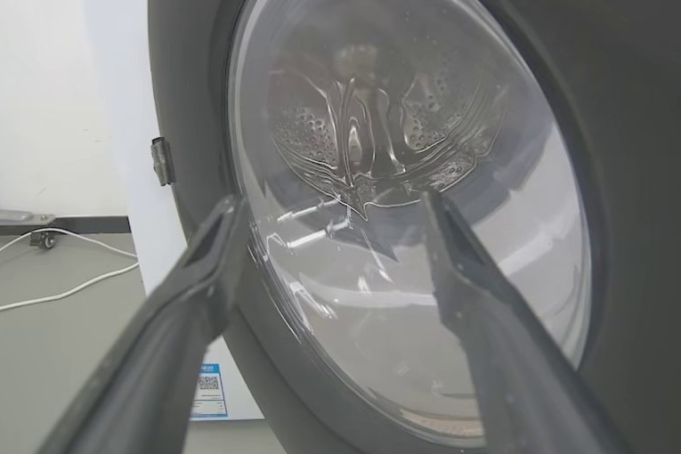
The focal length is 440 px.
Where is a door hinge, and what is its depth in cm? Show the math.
Location: (166, 175)
Endpoints: (158, 137), (166, 184)
Size in pixels = sqrt((166 - 158)^2 + (184 - 137)^2) = 48 px
Physical size ≈ 4.8 cm
Distance = focal length * physical size / size in pixels = 440 * 4.8 / 48 = 44.0 cm
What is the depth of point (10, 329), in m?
0.85
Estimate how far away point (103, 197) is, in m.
1.14
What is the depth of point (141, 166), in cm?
46.0
